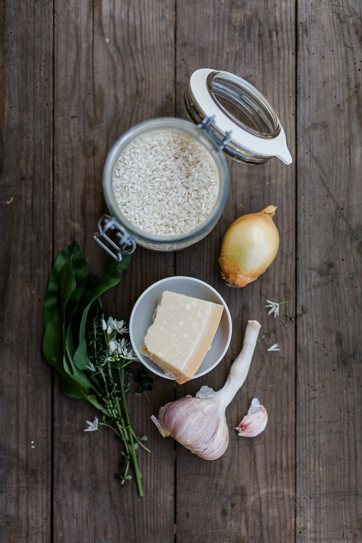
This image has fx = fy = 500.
Q: how long the glass jar is, in cm? Just the number.
A: 19.9
Q: Estimate depth: the white ceramic bowl. [cm] Just the number.
A: 51.0
Q: Estimate the real-world distance between the parmesan cheese wedge @ (181, 334) and the white ceramic bowl @ (186, 289). [cm] Just the number.
A: 5.1
Q: How far away from the viewer does the parmesan cheese wedge sit, in cm? Just the number.
A: 48.0
